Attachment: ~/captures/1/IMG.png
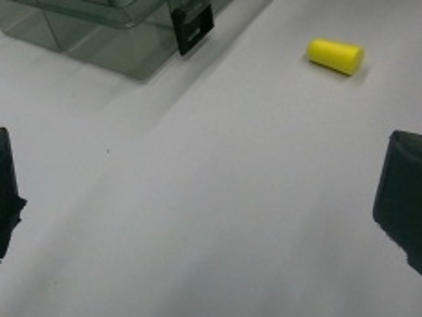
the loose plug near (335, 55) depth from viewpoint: 7.3 in
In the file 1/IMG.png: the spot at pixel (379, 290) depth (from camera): 4.9 in
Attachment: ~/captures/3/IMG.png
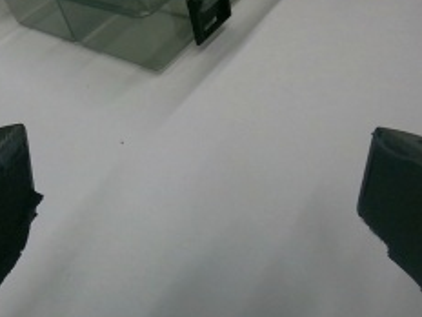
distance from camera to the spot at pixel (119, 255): 5.3 in
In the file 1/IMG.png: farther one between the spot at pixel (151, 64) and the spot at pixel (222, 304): the spot at pixel (151, 64)
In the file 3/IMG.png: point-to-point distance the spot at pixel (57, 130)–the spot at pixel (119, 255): 3.0 in
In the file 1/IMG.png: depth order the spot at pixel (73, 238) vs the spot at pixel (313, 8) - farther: the spot at pixel (313, 8)
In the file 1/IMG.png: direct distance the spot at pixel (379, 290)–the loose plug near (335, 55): 4.2 in
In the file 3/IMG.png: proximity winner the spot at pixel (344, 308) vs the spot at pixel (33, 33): the spot at pixel (344, 308)
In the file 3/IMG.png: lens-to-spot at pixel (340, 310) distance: 4.6 in
